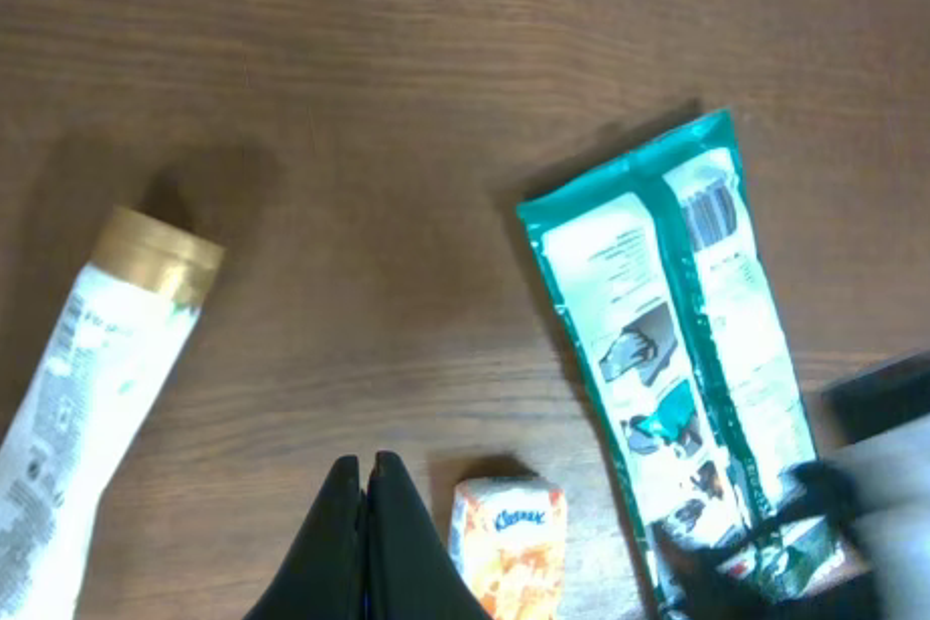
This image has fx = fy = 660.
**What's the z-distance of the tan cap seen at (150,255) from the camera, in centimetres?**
roughly 24.5 cm

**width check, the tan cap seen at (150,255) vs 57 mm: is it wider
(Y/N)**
N

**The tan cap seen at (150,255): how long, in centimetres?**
roughly 4.5 cm

